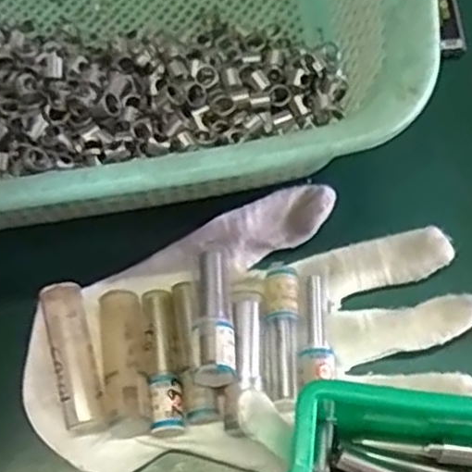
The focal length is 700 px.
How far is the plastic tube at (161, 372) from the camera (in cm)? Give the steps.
Edge pixels: (156, 290), (168, 436)
Real size ≈ 5.8 cm
Apparent size = √((168 − 156)² + (436 − 290)²) = 146 px
Distance from the camera = focal length × real size / apparent size = 700 × 5.8 / 146 = 27.8 cm
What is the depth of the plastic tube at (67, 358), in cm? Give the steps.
Edge pixels: (57, 283), (88, 433)
Real size ≈ 6.0 cm
Apparent size = √((88 − 57)² + (433 − 283)²) = 153 px
Distance from the camera = focal length × real size / apparent size = 700 × 6.0 / 153 = 27.5 cm
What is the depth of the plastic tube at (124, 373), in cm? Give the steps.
Edge pixels: (119, 289), (129, 437)
Real size ≈ 5.7 cm
Apparent size = √((129 − 119)² + (437 − 289)²) = 148 px
Distance from the camera = focal length × real size / apparent size = 700 × 5.7 / 148 = 27.0 cm
